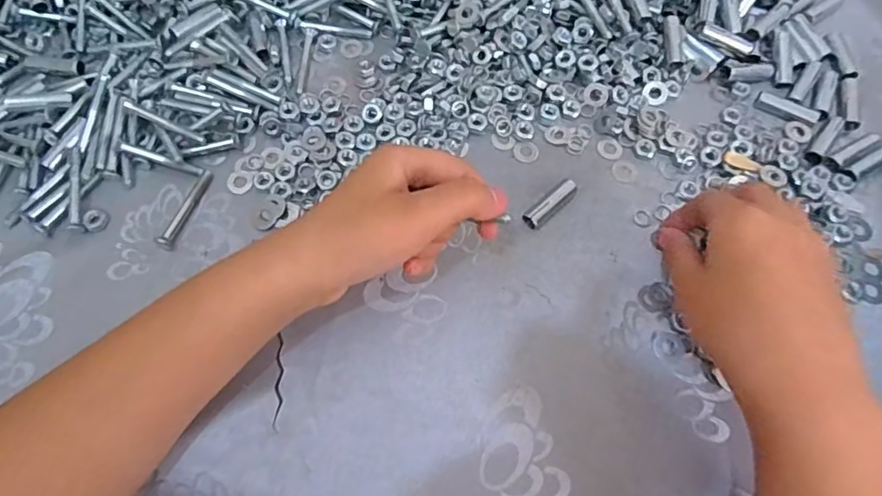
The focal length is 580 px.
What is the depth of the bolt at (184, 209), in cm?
35.8
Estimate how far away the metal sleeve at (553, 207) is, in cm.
36.0
